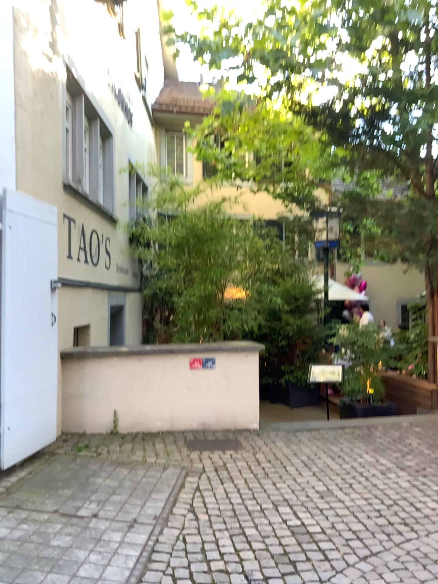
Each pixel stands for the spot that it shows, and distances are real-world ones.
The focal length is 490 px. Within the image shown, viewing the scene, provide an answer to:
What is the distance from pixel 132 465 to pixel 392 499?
2.02 meters

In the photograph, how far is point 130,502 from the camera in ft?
10.8

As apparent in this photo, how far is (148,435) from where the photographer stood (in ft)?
15.5

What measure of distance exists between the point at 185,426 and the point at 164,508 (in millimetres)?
1723

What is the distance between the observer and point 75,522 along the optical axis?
2.98m

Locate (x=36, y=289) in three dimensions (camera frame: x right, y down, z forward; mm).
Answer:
(-1426, 32, 3830)

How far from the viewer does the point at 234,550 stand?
2.73 metres

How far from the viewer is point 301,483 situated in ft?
12.5

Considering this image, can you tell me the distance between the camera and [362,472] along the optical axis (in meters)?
4.07

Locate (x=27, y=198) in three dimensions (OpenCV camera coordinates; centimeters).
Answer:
(-147, -67, 375)

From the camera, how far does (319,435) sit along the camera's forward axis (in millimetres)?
4973

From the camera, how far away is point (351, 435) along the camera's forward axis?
4953mm

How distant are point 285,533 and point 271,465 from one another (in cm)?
121

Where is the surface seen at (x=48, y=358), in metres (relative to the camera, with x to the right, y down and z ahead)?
(-1.40, 0.60, 4.01)

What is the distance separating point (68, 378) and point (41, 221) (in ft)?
4.80

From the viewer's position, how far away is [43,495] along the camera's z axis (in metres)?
3.33
